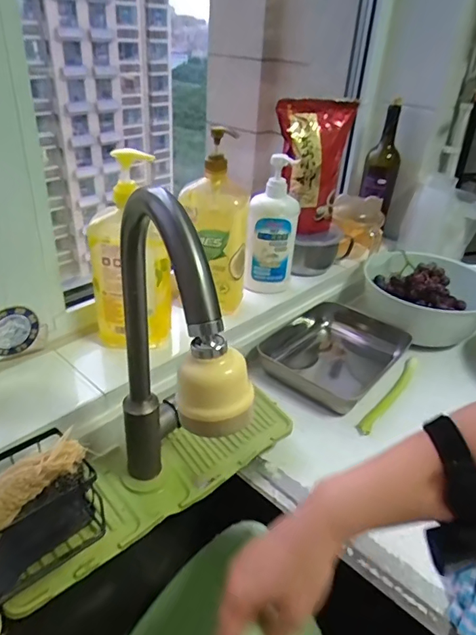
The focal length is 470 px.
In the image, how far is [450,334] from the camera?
0.874 meters

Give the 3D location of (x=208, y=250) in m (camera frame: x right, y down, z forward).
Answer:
(-0.047, -0.107, 0.760)

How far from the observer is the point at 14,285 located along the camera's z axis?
618 mm

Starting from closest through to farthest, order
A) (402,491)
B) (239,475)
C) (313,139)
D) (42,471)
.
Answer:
(402,491) → (42,471) → (239,475) → (313,139)

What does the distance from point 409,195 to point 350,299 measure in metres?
0.280

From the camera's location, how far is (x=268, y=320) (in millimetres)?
846

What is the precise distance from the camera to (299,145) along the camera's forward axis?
837 millimetres

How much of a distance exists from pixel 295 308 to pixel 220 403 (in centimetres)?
60.8

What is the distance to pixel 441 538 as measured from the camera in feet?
1.183

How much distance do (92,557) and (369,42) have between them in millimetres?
912

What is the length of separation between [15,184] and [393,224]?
2.987ft

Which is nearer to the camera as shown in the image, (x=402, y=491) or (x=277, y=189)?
(x=402, y=491)

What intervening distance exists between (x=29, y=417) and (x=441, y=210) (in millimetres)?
967

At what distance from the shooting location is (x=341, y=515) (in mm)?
353

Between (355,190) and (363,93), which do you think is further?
(355,190)

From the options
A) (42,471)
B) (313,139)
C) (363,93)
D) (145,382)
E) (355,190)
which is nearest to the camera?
(42,471)

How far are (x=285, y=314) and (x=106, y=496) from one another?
0.445m

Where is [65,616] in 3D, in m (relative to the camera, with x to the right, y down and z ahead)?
(-0.255, 0.443, 0.701)

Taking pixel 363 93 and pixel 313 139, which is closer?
pixel 313 139

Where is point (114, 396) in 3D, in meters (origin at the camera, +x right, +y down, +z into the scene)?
(-0.166, 0.106, 0.638)

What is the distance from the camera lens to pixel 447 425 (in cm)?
36.7

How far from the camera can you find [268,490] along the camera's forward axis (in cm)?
60.8

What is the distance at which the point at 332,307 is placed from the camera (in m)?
0.964
